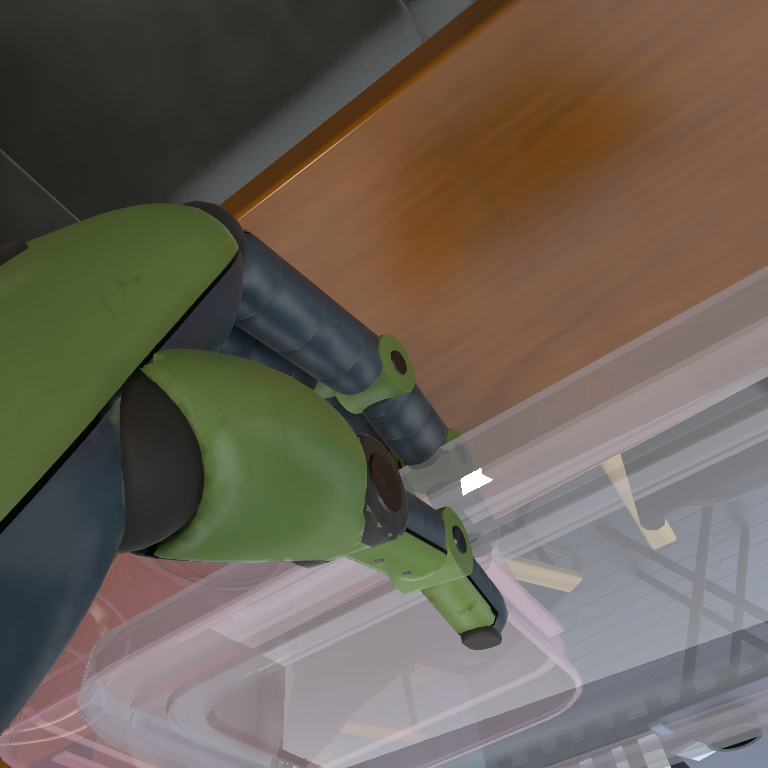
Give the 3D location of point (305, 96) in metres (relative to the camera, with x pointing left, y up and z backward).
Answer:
(0.118, 0.432, -1.025)

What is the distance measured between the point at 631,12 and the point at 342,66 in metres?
0.780

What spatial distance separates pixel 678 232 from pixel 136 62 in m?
0.875

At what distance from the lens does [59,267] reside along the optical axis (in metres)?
0.084

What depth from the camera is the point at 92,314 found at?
80mm

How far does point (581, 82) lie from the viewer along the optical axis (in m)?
0.322

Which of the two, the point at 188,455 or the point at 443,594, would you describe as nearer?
the point at 188,455

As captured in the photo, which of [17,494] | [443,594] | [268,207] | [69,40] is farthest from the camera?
[69,40]

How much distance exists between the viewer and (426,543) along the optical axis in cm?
14.7

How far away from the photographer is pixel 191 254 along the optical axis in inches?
4.05

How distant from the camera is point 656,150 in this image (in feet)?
1.136

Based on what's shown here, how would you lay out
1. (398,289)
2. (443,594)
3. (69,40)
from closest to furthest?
1. (443,594)
2. (398,289)
3. (69,40)

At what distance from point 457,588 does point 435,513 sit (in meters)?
0.023

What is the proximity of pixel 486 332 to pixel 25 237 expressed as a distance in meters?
0.983

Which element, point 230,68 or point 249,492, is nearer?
point 249,492

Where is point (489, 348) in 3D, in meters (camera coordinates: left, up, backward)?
(-0.064, 0.021, -0.412)

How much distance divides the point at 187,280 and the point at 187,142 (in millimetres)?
1051

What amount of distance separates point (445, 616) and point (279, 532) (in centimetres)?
8.9

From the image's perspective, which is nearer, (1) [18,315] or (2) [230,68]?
(1) [18,315]

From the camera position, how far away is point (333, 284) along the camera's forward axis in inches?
14.76

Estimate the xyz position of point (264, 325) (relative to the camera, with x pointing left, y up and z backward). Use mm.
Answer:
(24, 12, -139)

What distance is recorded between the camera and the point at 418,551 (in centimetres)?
14.5

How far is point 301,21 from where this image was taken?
3.161 feet
